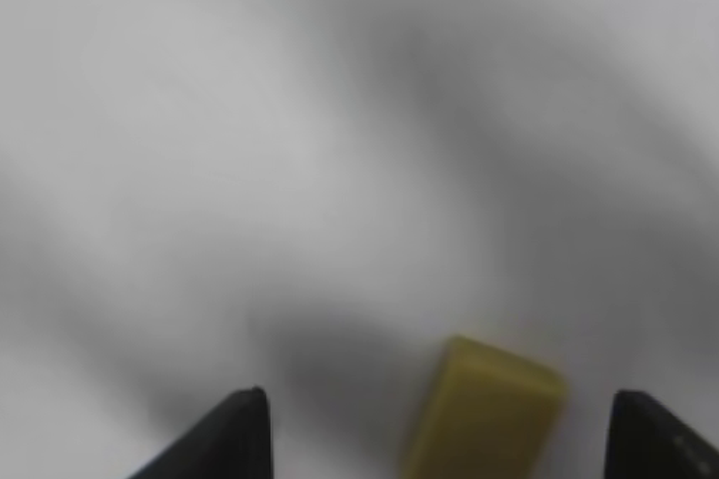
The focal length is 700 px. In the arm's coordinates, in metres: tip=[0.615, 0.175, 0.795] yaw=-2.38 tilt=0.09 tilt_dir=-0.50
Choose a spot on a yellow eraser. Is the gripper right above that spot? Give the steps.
Yellow eraser: pixel (479, 431)
Spot straight below the gripper: (435, 420)
Gap right in the picture: about 0.008 m
Gap up in the picture: about -0.002 m
Picture right, in the arm's axes = (cos(yaw), sin(yaw)) = (cos(-2.38), sin(-2.38)) = (-0.724, -0.690)
Picture up, in the arm's axes = (-sin(yaw), cos(yaw)) = (0.690, -0.724)
Move = gap right * picture right + gap up * picture up = 0.008 * (-0.724, -0.690) + (-0.002) * (0.690, -0.724) = (-0.007, -0.004) m
Target = tip + move = (0.615, 0.175) + (-0.007, -0.004) = (0.608, 0.171) m
Length of the move = sqrt((-0.007)^2 + (-0.004)^2) = 0.008 m
Lined up (within 0.02 m)? 0.008 < 0.02, so yes
